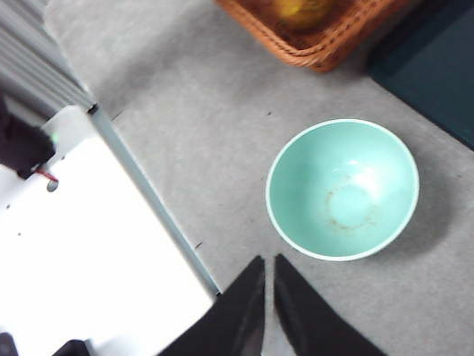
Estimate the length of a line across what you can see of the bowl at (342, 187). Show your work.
Actual size ≈ 12.1 cm
Edge pixels: (266, 190), (418, 190)
Apparent size = 418 − 266 = 152 px
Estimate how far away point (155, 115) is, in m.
0.496
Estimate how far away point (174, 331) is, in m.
0.374
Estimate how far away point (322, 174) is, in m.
0.375
